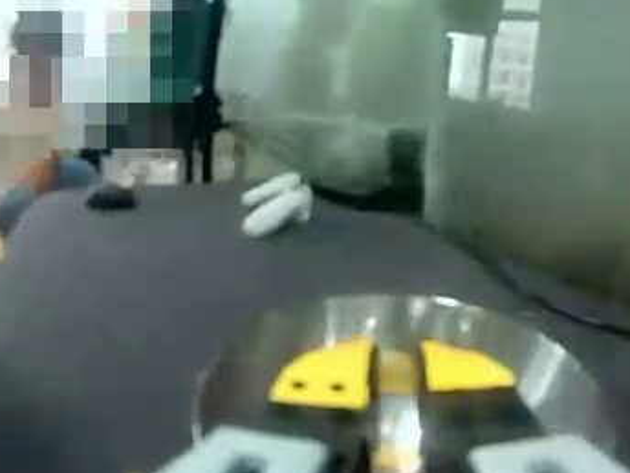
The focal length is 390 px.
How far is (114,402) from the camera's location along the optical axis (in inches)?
10.04

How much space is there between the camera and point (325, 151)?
1.024 m

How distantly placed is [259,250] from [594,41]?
21.18 inches

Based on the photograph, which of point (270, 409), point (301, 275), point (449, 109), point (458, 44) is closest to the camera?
point (270, 409)

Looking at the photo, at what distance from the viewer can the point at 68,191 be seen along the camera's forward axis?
0.680 metres

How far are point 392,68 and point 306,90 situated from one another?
1.307 feet

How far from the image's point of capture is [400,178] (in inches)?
30.61

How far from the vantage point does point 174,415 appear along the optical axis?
0.256 meters

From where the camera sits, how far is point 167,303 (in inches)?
15.50

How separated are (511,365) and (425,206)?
54.7cm

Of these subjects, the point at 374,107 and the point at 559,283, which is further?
the point at 374,107

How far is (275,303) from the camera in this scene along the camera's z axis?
41.2 centimetres

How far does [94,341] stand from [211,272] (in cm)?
18.3

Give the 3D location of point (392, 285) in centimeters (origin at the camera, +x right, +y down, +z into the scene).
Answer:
(9.1, 6.0, 45.5)

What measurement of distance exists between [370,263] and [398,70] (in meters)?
0.435

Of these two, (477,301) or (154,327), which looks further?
(477,301)

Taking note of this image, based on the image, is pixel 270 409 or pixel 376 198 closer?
pixel 270 409

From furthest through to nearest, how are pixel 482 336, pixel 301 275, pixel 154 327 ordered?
pixel 301 275 > pixel 154 327 > pixel 482 336

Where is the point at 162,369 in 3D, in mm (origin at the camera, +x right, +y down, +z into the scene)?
(-134, 117, 300)

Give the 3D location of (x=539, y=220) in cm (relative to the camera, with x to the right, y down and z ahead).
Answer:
(32.9, -1.4, 50.1)

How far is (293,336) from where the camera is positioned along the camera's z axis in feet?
0.741

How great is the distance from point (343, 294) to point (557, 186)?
13.14 inches

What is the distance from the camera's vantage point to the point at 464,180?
62.6 cm
